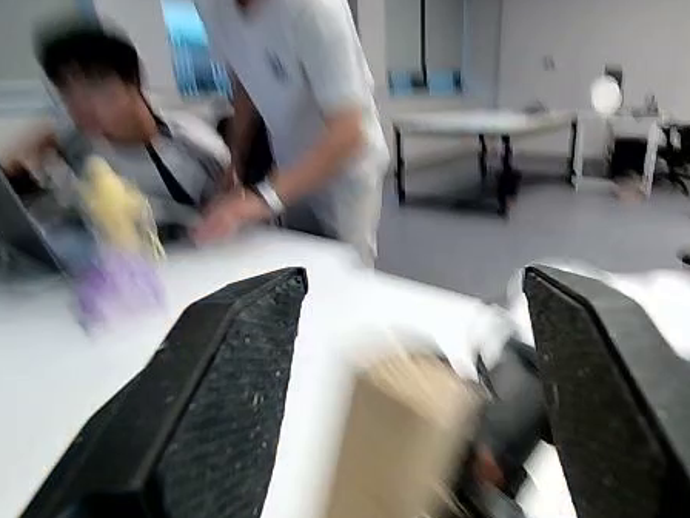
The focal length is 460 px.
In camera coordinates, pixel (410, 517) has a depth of 0.158 m.
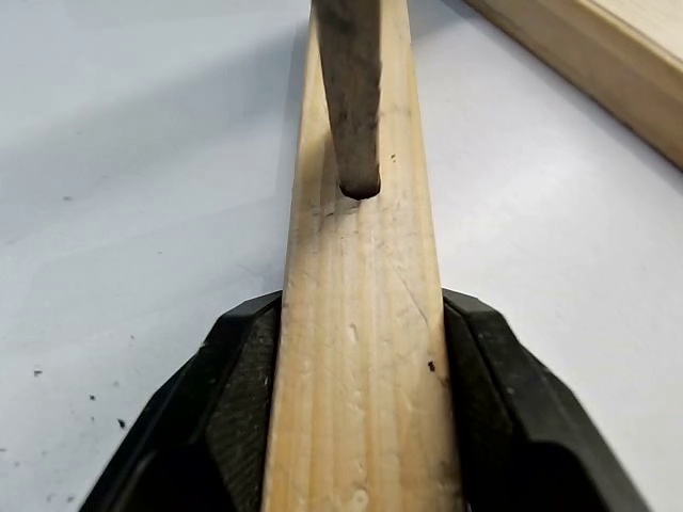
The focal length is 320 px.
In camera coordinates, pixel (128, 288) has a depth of 0.105 m.
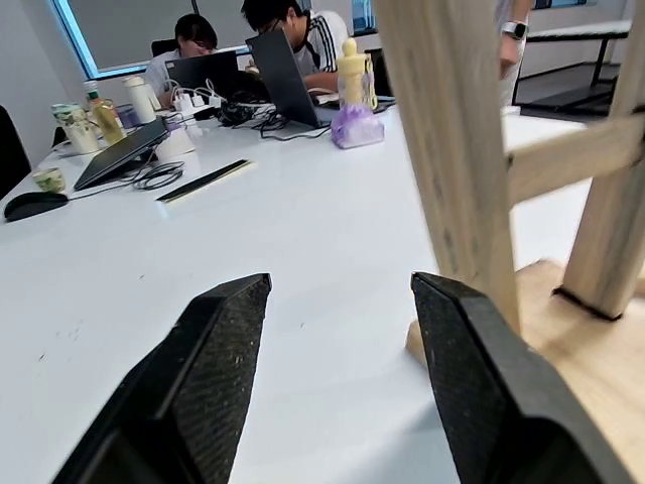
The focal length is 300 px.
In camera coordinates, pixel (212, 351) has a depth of 0.063 m.
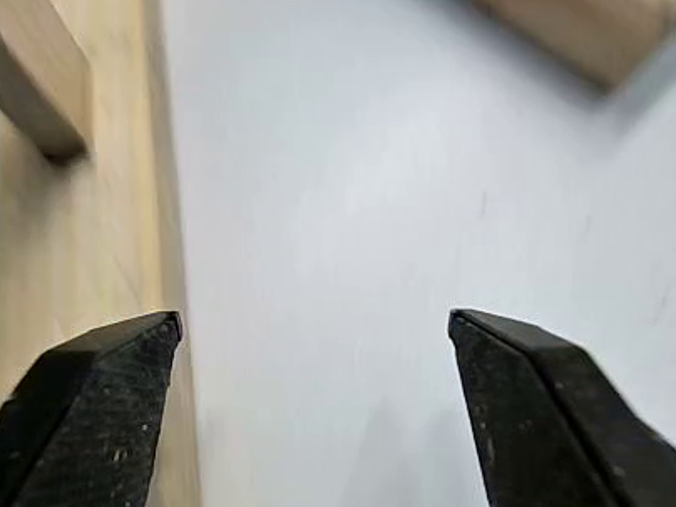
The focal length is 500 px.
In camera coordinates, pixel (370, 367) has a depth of 0.125 m.
